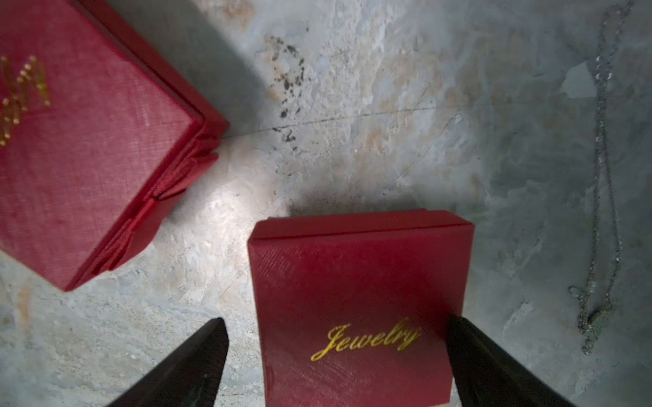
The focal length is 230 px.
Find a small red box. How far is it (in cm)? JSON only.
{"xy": [356, 299], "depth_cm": 8.8}
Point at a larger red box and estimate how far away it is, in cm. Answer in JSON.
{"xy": [80, 141], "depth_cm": 7.1}
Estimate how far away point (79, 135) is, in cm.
7.1
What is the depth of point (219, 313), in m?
0.13
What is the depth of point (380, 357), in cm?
9.5
